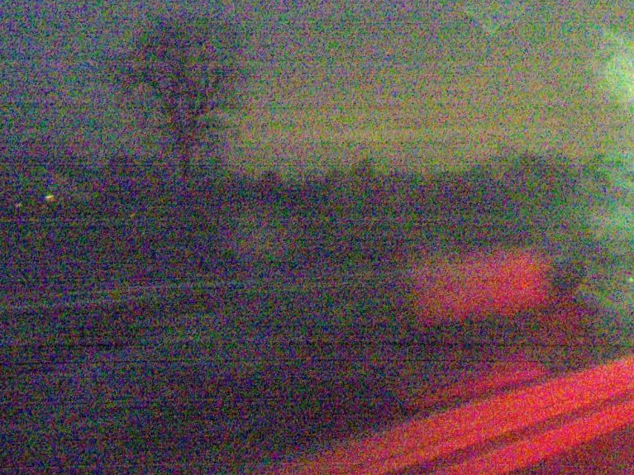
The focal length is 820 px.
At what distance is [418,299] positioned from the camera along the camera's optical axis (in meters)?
9.40

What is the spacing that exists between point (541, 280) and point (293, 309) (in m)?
3.08

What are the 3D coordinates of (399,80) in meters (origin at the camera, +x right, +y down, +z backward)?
(0.25, -0.45, -2.39)

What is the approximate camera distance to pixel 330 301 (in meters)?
9.51

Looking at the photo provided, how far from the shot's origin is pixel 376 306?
945 centimetres

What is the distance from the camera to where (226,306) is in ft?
29.8

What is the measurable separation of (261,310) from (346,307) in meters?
0.98

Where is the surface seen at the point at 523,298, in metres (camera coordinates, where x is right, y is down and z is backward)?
(2.43, 0.68, -9.64)

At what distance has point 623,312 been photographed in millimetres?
9335

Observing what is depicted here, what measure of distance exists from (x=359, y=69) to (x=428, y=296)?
749cm

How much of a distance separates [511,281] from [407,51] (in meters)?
8.87

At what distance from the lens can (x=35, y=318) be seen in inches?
335

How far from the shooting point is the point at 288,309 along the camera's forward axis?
9.05m

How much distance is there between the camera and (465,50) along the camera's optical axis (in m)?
2.48

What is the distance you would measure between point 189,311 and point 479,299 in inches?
135

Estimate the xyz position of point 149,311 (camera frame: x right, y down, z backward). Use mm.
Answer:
(-1779, 754, -8866)

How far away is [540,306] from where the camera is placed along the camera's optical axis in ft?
31.1

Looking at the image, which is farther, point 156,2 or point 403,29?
point 403,29

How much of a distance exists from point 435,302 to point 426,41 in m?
7.25
